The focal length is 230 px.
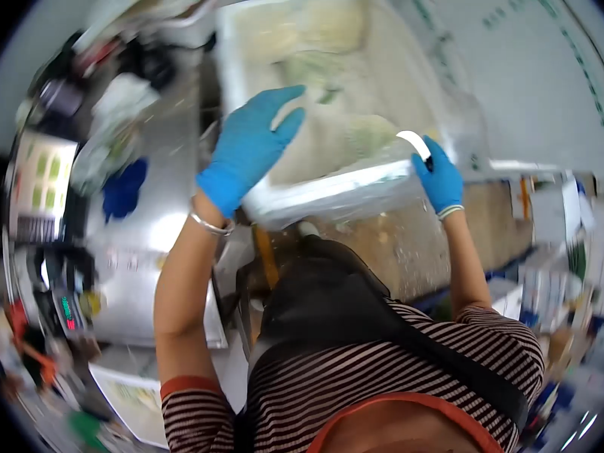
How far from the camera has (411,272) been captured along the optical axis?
5.137ft

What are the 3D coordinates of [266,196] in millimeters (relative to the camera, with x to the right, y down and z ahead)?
(-59, -50, 385)

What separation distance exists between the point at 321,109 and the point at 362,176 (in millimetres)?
349

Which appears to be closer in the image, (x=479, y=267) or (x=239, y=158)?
(x=239, y=158)

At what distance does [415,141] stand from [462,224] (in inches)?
7.02

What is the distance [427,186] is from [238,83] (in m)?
0.422

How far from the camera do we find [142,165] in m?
0.599

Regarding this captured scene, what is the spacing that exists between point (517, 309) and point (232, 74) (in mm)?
2134

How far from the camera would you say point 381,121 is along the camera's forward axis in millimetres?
576

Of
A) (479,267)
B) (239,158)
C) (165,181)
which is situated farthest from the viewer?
(165,181)

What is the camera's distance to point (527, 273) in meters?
1.413

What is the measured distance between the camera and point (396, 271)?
1544 mm

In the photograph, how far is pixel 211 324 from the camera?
673 mm

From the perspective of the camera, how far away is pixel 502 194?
146.6 cm

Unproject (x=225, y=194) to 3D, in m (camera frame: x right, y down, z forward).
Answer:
(-0.076, -0.031, 0.219)

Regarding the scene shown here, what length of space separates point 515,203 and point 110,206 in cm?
289.8

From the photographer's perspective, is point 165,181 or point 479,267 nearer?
point 479,267

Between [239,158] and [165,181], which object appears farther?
[165,181]

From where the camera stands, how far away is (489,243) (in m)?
1.425

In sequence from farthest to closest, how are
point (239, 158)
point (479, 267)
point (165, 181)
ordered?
point (165, 181), point (479, 267), point (239, 158)

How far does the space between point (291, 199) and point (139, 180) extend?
0.558 meters

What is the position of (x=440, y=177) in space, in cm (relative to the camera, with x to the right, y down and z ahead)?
(25.4, -9.1, 36.8)

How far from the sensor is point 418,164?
0.391 metres
